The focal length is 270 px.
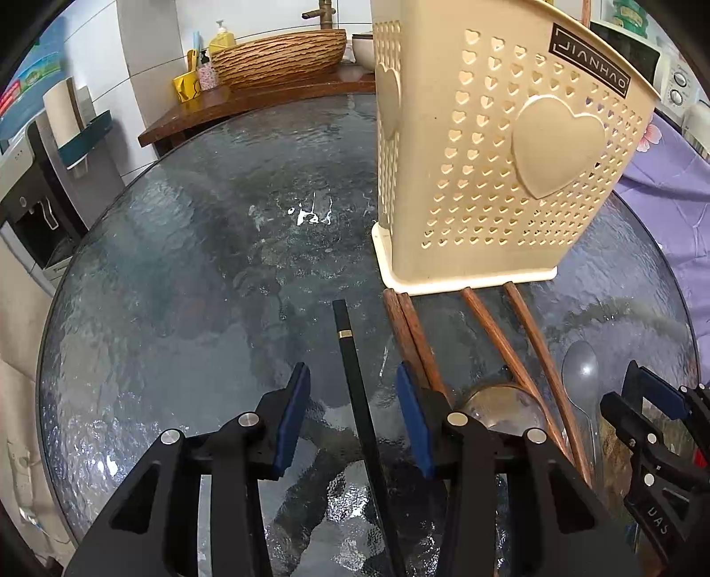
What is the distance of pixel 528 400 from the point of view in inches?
4.40

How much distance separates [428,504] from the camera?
0.309 feet

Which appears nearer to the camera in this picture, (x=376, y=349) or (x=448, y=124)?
(x=448, y=124)

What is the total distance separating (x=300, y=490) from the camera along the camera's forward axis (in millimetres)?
100

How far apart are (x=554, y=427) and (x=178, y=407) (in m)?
0.204

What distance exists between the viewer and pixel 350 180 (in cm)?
22.4

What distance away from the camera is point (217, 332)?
0.145m

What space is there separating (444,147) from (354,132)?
264mm

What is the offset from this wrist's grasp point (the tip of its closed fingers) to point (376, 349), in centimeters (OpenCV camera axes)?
(1.2, -0.8, 0.8)

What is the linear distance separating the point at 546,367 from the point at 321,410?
4.88 inches

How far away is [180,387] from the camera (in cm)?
12.5

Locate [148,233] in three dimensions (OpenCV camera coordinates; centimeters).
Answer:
(-19.7, -6.2, 20.1)

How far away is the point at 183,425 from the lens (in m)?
0.113

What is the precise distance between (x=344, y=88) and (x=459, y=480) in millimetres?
698

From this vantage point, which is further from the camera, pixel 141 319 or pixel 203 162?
pixel 203 162

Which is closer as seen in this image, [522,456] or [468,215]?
[522,456]

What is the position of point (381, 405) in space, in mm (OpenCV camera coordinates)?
(13, 51, 122)

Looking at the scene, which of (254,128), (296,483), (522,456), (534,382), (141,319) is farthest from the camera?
(254,128)

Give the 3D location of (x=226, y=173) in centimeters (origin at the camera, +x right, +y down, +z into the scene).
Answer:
(-13.8, -13.3, 24.7)

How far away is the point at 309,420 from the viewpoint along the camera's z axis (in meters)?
0.119

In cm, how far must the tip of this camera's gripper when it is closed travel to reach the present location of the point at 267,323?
5.6

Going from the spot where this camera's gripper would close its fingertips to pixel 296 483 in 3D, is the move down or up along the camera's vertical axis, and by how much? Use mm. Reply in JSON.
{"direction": "down", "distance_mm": 50}

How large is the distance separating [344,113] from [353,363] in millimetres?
368

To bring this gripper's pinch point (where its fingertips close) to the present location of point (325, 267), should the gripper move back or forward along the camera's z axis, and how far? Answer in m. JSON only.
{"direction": "forward", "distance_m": 0.039}

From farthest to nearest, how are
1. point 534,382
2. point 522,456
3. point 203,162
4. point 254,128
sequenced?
point 254,128, point 203,162, point 534,382, point 522,456

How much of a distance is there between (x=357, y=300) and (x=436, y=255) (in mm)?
51

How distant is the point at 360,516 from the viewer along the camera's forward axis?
0.093 m
